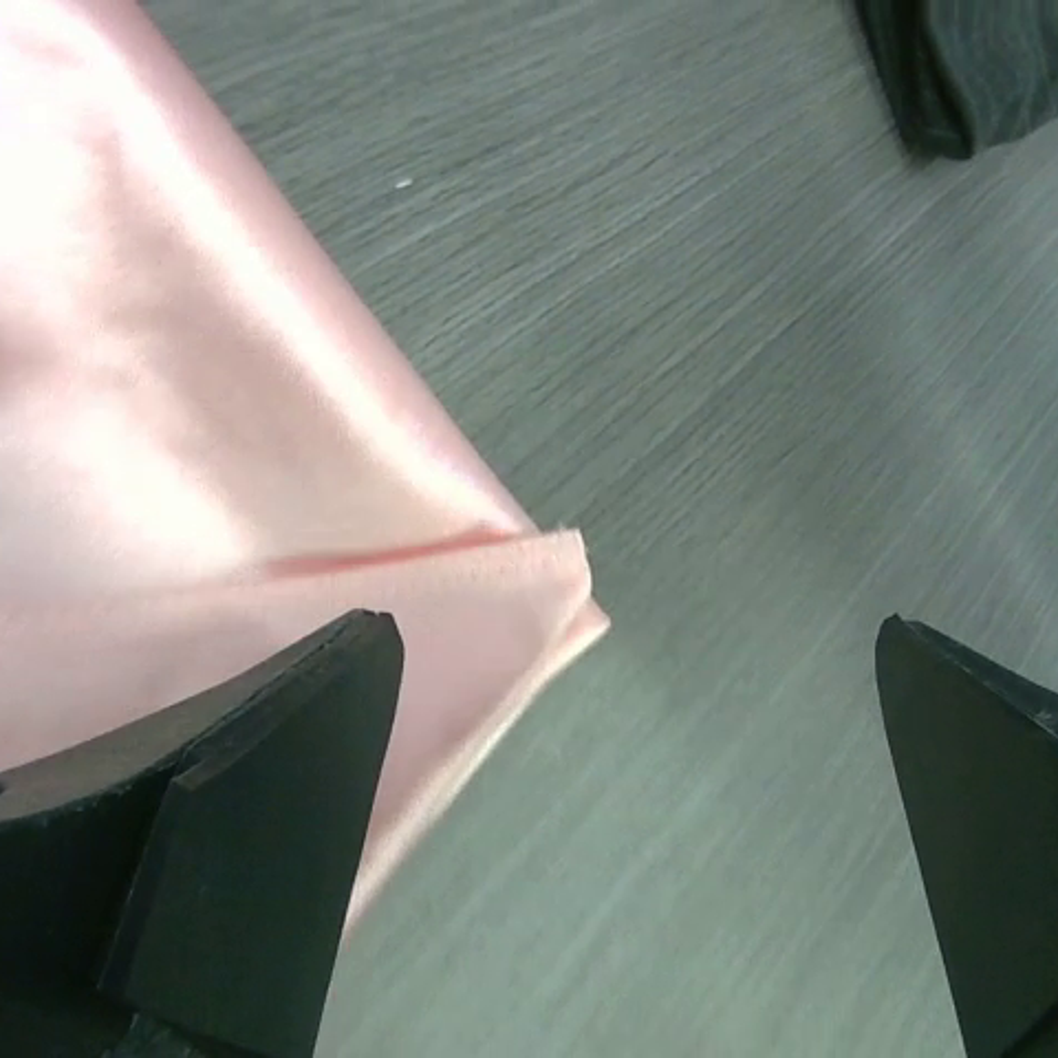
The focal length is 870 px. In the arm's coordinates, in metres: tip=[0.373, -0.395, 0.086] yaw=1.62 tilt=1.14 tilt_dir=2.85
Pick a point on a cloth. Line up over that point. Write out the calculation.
Cloth: at (206, 463)
Spot straight below the gripper: (484, 647)
Error right in the image ≈ -0.060 m
Error up in the image ≈ 0.035 m
Image right, in the arm's axes = (cos(yaw), sin(yaw)) = (cos(1.62), sin(1.62)) = (-0.049, 0.999)
Image up, in the arm's axes = (-sin(yaw), cos(yaw)) = (-0.999, -0.049)
Move = error right · image right + error up · image up = -0.060 · (-0.049, 0.999) + 0.035 · (-0.999, -0.049) = (-0.032, -0.062) m
New position = tip + move = (0.373, -0.395) + (-0.032, -0.062) = (0.341, -0.457) m
Distance to move = √((-0.032)² + (-0.062)²) = 0.070 m
Lined up before moving (within 0.02 m)? 0.070 ≥ 0.02, so no
